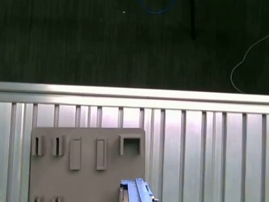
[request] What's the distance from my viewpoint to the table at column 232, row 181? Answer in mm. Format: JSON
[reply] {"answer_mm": 497}
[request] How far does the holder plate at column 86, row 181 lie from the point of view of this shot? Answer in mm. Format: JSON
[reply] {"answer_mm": 460}
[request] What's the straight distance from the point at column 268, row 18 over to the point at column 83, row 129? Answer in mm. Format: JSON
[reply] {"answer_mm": 1370}
